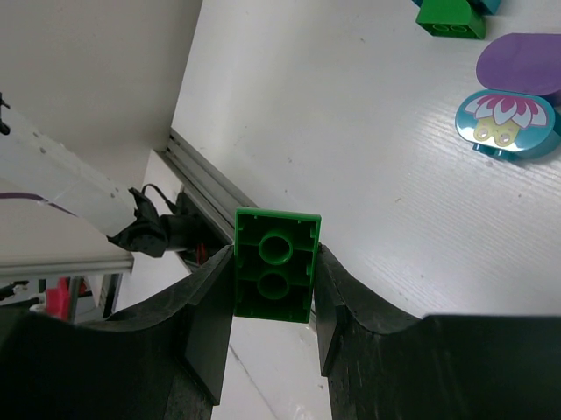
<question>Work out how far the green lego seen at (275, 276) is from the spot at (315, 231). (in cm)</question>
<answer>Approximately 2.6 cm</answer>
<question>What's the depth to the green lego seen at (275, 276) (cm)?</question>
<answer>Approximately 14.2 cm</answer>
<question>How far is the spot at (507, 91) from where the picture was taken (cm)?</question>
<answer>Approximately 23.3 cm</answer>
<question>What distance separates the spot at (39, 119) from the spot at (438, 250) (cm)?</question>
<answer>Approximately 71.0 cm</answer>
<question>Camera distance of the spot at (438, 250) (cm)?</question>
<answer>Approximately 29.5 cm</answer>
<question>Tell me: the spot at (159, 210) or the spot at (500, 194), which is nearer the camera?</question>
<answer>The spot at (500, 194)</answer>
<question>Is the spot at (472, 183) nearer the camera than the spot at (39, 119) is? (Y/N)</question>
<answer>Y</answer>
